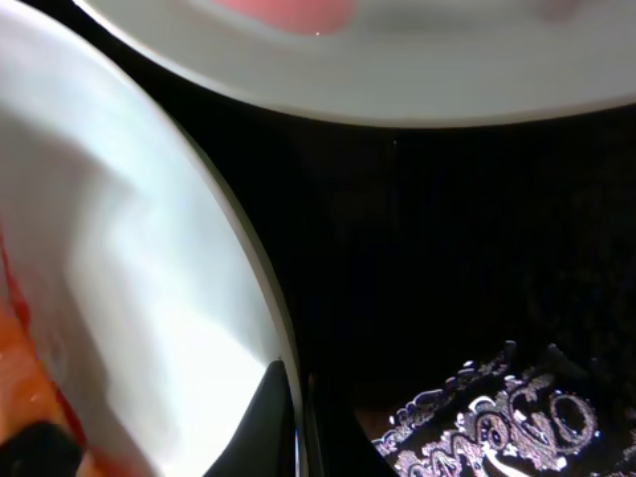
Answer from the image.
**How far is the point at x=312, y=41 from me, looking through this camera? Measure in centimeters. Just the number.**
7.9

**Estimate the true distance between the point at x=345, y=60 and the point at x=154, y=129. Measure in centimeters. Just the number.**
4.3

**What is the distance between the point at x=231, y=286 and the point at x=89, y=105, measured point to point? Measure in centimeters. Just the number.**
5.3

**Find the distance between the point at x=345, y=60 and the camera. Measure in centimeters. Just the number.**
7.9

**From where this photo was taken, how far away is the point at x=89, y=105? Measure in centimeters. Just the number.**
9.5

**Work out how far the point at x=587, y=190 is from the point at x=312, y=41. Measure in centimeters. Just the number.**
5.5

